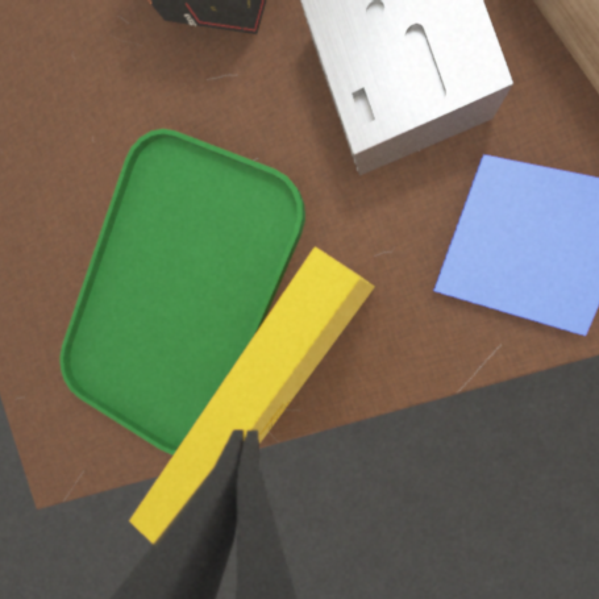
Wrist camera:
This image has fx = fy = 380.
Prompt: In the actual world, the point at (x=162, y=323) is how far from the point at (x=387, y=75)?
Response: 10.1 in

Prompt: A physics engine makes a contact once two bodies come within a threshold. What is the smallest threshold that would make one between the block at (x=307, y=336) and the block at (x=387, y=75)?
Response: 2.8 in

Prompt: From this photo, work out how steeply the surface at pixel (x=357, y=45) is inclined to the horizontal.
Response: 0°

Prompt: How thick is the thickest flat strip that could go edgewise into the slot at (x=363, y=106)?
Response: 0.3 in

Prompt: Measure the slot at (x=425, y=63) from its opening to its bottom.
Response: 0.2 in

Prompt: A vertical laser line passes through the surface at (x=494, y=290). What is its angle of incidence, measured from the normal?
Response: 0°

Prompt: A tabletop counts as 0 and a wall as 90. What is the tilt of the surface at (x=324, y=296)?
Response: 0°

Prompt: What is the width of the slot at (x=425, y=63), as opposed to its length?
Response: 0.5 in

